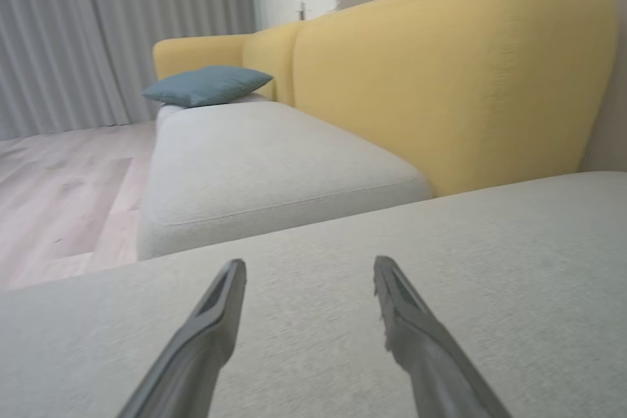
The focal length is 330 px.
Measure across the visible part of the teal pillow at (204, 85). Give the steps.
Real size ≈ 63.8 cm
Edge pixels: (143, 93), (271, 78)
Size in the image = √((271 - 143)² + (93 - 78)²) = 129 px
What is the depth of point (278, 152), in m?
0.687
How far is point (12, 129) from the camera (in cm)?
286.9
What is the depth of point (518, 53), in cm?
50.6
